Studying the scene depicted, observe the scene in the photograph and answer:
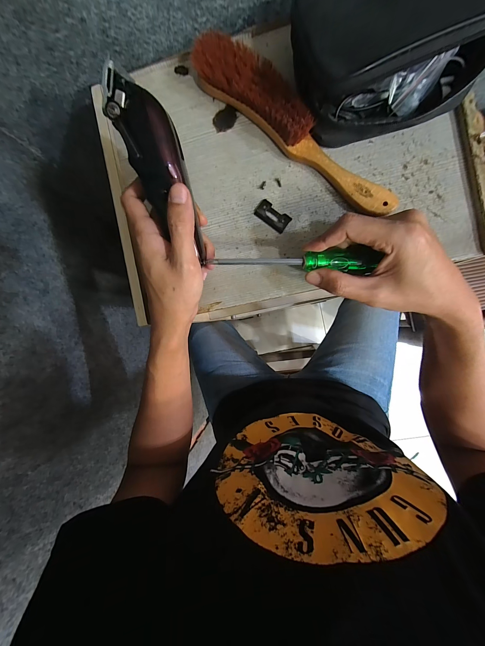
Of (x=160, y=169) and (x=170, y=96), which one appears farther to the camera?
(x=170, y=96)

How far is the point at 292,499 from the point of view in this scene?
25.5 centimetres

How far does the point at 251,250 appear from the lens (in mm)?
290

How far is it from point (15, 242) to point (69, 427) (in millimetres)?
330

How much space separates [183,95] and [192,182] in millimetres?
105

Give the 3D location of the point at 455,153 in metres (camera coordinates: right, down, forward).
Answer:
(0.224, -0.179, 0.257)

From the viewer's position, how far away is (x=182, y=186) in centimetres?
21.0

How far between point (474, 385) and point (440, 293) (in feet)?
0.44

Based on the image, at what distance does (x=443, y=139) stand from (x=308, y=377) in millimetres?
471

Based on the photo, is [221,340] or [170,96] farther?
[221,340]

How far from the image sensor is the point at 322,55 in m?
0.20

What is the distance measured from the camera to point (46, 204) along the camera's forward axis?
1.595 ft

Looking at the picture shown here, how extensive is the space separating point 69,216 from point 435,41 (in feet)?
2.06

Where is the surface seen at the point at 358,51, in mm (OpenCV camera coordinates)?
(94, -220, 198)

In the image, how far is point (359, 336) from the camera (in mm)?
600

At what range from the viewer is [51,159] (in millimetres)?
439

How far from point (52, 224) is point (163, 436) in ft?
1.55

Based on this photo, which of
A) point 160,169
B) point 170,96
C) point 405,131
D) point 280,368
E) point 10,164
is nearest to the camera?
point 160,169

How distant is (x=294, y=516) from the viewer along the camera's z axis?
0.767 feet

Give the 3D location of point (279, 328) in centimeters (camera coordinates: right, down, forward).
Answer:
(18.4, 2.9, 120.3)

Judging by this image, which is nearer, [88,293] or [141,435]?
[141,435]

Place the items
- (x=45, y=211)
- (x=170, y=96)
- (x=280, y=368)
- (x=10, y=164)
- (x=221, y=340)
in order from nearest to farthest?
1. (x=170, y=96)
2. (x=10, y=164)
3. (x=45, y=211)
4. (x=221, y=340)
5. (x=280, y=368)

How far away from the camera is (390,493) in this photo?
245 millimetres
